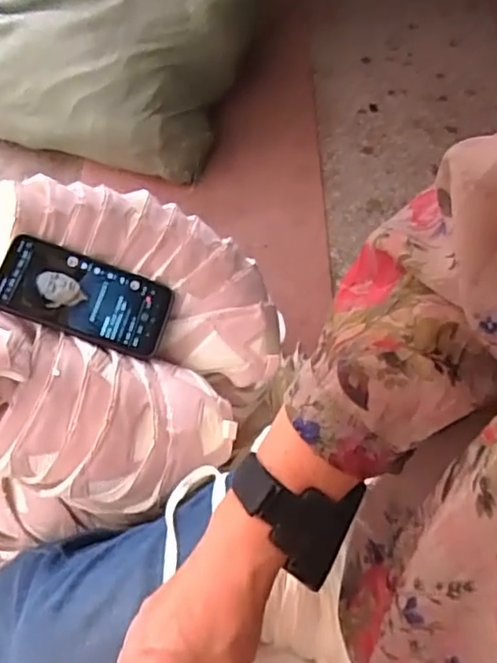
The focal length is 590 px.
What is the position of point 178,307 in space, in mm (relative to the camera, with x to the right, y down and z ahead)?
(-74, -27, 614)

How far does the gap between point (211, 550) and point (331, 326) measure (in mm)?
138

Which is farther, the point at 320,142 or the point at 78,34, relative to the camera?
the point at 320,142

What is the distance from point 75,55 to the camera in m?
1.045

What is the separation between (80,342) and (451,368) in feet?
1.184

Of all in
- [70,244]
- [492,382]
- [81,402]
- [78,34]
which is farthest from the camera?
[78,34]

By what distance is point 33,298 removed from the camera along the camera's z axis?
1.811 feet

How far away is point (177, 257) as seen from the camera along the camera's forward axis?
0.615 meters

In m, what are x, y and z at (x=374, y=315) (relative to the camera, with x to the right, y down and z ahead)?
(0.067, -0.009, 0.318)

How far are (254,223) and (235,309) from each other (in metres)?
0.583

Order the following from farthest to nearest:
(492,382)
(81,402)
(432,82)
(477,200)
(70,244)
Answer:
1. (432,82)
2. (70,244)
3. (81,402)
4. (492,382)
5. (477,200)

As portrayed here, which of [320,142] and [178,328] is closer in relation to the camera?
[178,328]

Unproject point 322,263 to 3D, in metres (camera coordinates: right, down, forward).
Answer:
(0.146, -0.136, 1.165)

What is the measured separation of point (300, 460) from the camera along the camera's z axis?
321mm

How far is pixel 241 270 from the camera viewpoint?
64.9 centimetres

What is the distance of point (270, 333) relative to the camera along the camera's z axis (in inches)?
24.86

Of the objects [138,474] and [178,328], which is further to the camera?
[178,328]

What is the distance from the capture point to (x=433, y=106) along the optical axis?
142.9cm

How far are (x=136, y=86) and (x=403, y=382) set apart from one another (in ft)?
2.998

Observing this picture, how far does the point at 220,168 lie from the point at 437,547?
106.3 centimetres

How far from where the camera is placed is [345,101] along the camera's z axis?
1.434 meters

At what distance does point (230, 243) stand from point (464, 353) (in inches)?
15.59

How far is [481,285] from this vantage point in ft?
0.891
